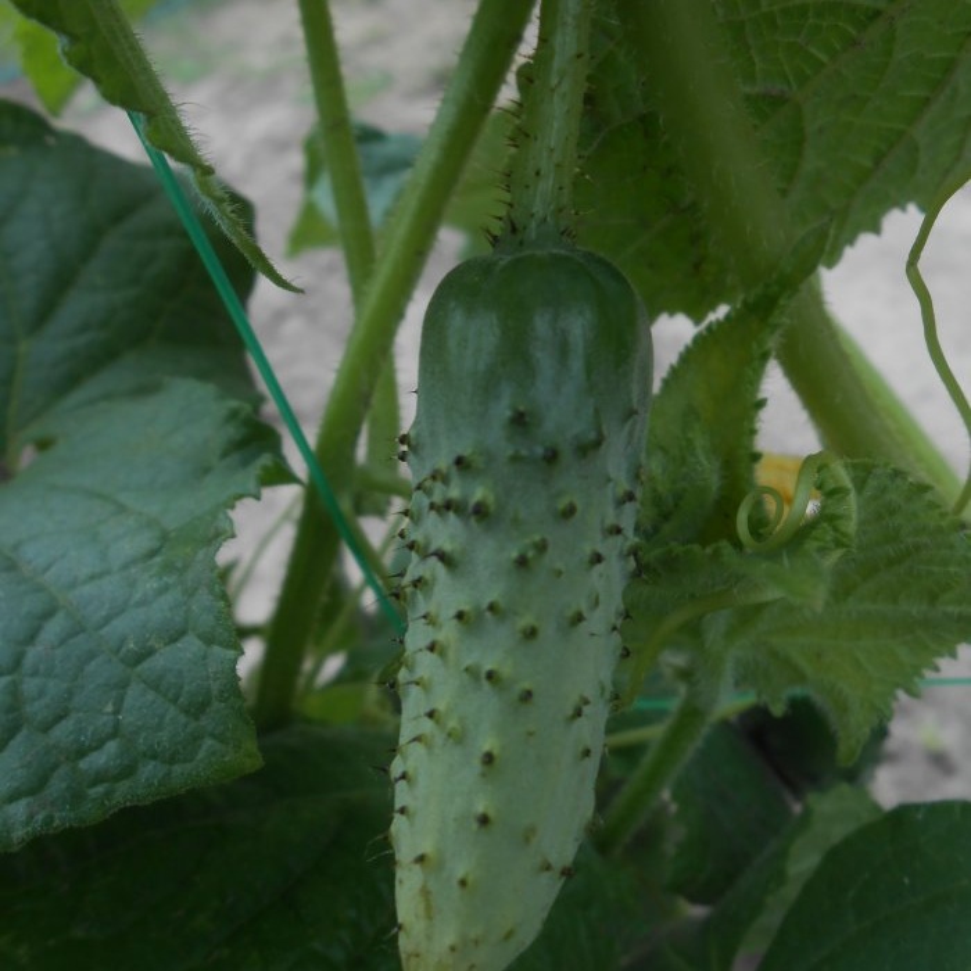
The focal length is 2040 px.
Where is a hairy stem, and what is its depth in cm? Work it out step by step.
Pixel: (660, 763)
Edges: (602, 852), (717, 672)
Size in the image = √((717 - 602)² + (852 - 672)²) = 214 px
Physical size ≈ 4.3 cm
Depth = focal length · physical size / size in the image = 2040 · 4.3 / 214 = 41.0 cm
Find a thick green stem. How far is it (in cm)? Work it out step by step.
Pixel: (853, 396)
Edges: (789, 310), (950, 501)
Size in the image = √((950 - 789)² + (501 - 310)²) = 250 px
Physical size ≈ 4.8 cm
Depth = focal length · physical size / size in the image = 2040 · 4.8 / 250 = 39.2 cm
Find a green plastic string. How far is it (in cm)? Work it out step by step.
Pixel: (261, 361)
Edges: (132, 111), (398, 627)
Size in the image = √((398 - 132)² + (627 - 111)²) = 581 px
Physical size ≈ 11.0 cm
Depth = focal length · physical size / size in the image = 2040 · 11.0 / 581 = 38.6 cm
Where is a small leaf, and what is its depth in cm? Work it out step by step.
Pixel: (715, 414)
Edges: (662, 544), (817, 228)
Size in the image = √((817 - 662)² + (544 - 228)²) = 352 px
Physical size ≈ 6.0 cm
Depth = focal length · physical size / size in the image = 2040 · 6.0 / 352 = 34.8 cm
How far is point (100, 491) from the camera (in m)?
0.383
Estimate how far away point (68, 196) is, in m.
0.466
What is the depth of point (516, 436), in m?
0.307
